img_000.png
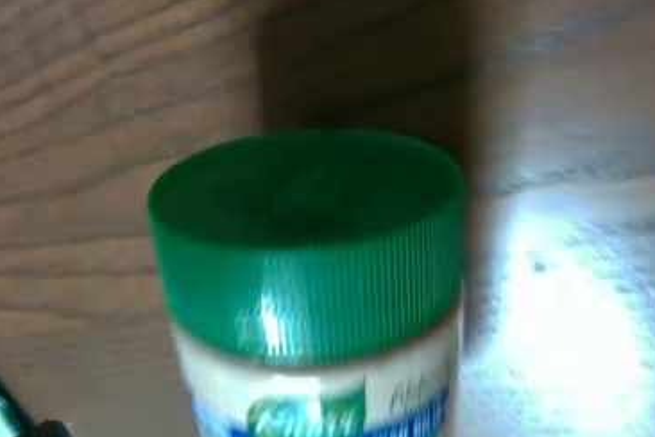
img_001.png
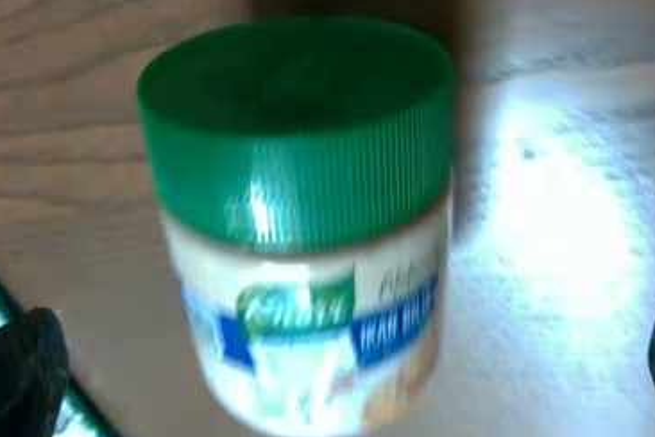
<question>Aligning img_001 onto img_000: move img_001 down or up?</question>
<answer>Down</answer>
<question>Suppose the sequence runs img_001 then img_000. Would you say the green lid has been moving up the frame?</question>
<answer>No</answer>
